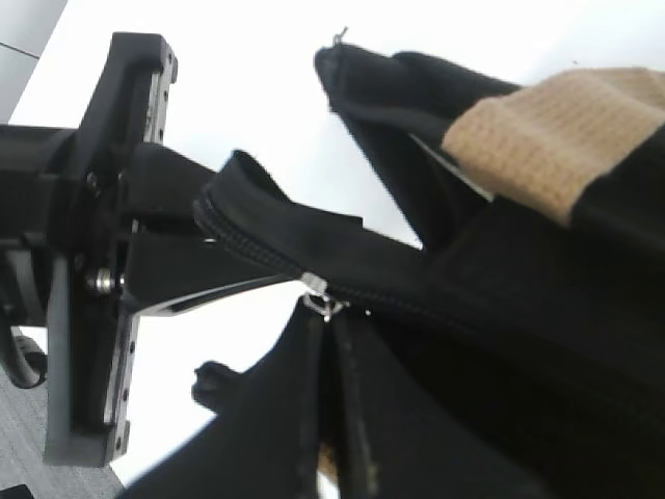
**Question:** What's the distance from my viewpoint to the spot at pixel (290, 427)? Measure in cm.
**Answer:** around 6.9 centimetres

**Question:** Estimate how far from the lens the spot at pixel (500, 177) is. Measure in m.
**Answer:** around 0.094 metres

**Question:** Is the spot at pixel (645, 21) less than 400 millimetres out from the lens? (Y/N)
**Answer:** Y

